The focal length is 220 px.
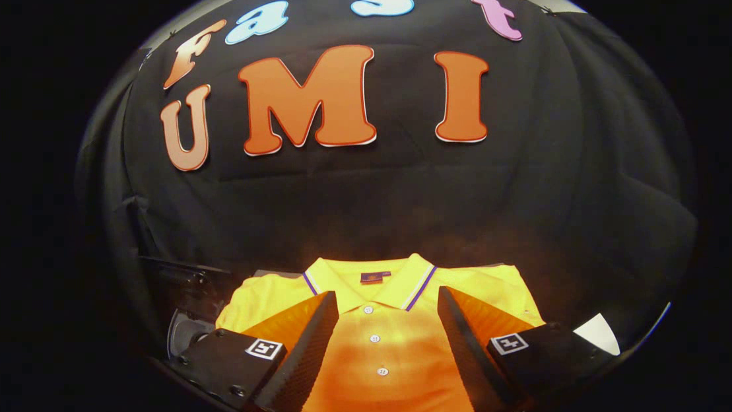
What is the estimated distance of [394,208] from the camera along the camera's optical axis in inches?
27.14

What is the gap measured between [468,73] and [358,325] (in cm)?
77.2

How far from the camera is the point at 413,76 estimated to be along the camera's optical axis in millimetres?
514

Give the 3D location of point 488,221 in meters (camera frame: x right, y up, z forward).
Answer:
(0.462, -0.067, 0.724)

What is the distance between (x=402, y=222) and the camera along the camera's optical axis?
71.3cm

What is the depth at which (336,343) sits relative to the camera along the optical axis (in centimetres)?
18.4

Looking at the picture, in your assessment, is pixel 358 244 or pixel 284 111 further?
pixel 358 244

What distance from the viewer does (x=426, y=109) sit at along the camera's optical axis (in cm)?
55.8

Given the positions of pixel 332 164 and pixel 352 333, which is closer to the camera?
pixel 352 333

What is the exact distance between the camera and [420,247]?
758 mm

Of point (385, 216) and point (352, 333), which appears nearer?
point (352, 333)

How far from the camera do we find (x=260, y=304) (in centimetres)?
23.6

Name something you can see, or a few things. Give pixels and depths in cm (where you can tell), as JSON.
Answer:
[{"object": "washing machine", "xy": [186, 311]}, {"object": "yellow polo shirt", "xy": [381, 332], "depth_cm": 19.5}]

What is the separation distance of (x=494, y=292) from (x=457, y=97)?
0.612 meters

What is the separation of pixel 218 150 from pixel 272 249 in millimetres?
450

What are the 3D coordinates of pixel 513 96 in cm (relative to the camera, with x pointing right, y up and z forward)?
(49.8, 44.5, 52.3)

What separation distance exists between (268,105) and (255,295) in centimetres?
57.4

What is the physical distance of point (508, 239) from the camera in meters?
0.766
